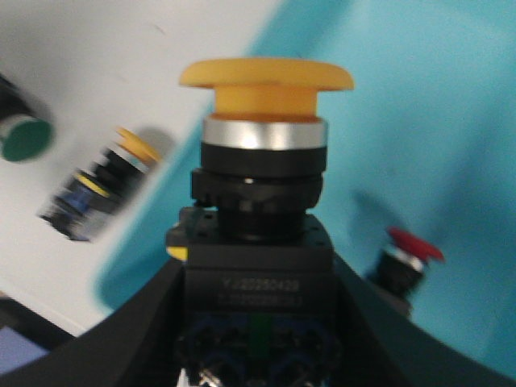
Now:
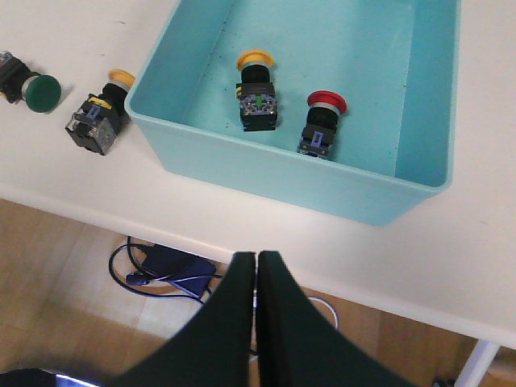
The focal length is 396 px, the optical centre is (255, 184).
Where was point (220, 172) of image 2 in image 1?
hidden
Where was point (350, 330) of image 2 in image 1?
hidden
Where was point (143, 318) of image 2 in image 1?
hidden
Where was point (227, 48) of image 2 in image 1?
hidden
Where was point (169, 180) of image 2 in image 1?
hidden
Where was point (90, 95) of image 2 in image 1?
[82, 173]
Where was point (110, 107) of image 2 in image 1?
[103, 196]
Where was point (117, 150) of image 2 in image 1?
[112, 237]
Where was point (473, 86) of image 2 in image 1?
out of view
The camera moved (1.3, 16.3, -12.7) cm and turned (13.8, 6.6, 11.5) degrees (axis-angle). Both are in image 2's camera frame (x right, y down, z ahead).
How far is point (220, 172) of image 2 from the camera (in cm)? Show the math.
In image 1: hidden, so can't triangulate
Depth by eye ~ 34.4 cm
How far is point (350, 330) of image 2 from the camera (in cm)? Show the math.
In image 1: hidden, so can't triangulate
Depth by eye ~ 108.6 cm
